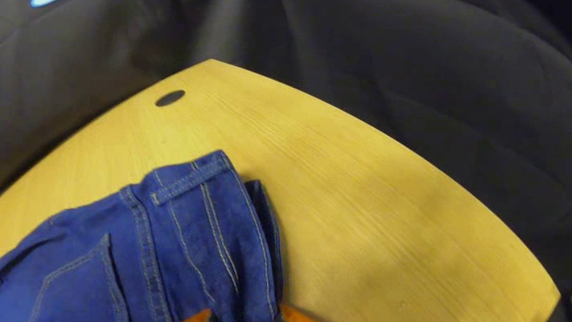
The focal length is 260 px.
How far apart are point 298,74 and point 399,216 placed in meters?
0.669

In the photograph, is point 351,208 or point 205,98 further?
point 205,98

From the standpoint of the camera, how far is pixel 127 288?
0.140 m

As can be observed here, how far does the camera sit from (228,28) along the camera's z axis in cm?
58.0

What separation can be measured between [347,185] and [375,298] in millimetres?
103

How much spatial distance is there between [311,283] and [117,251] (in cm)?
15.5

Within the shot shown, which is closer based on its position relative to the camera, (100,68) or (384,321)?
(384,321)

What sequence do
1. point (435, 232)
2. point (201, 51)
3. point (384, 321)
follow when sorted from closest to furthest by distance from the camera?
point (384, 321) < point (435, 232) < point (201, 51)

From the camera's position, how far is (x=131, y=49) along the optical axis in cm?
44.4

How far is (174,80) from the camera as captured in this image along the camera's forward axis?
19.66 inches

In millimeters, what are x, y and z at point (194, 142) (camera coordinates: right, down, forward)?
(-105, -27, 288)

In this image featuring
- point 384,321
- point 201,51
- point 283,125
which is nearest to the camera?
point 384,321

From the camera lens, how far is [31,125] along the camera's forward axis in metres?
0.342

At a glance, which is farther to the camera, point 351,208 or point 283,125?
point 283,125

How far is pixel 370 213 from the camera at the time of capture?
0.183 m

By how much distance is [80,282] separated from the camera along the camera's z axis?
140 millimetres

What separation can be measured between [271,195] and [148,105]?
354 millimetres

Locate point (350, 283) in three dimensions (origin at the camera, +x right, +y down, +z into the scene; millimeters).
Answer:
(44, 85, 143)

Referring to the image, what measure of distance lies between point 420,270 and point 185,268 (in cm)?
16.1

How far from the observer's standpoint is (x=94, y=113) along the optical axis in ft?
1.470

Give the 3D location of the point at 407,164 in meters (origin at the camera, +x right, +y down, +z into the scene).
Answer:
(0.111, -0.001, 0.219)

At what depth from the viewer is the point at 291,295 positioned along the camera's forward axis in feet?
0.459

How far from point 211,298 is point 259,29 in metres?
0.717
